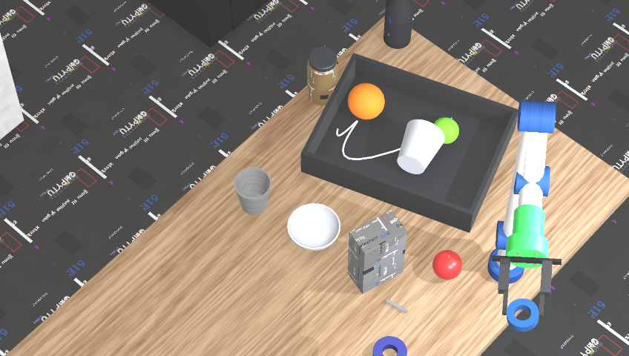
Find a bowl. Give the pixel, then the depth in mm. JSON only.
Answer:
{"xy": [314, 226], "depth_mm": 3365}

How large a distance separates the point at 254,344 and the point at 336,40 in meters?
1.771

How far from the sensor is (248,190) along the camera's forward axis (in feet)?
11.157

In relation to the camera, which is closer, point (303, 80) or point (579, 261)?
point (579, 261)

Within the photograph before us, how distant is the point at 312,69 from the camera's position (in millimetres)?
3442

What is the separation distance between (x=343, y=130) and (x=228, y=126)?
1166 mm

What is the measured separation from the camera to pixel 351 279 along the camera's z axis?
3.297 metres

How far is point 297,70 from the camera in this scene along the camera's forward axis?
473.5 centimetres

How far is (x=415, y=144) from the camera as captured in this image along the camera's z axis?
3383 mm

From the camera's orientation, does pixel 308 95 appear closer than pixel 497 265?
No

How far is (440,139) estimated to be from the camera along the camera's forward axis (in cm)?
341.4

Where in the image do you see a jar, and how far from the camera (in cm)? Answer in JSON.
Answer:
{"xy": [322, 74], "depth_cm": 343.8}

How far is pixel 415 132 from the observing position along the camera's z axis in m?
3.399

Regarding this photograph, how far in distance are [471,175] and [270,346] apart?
0.610m

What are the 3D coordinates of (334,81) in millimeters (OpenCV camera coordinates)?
(46, -218, 3481)

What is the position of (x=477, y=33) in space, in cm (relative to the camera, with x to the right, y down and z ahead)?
(50.7, -44.9, 481.2)

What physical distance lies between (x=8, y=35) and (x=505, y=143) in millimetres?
1983

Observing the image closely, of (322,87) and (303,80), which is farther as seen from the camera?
(303,80)

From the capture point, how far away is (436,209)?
3.340 metres
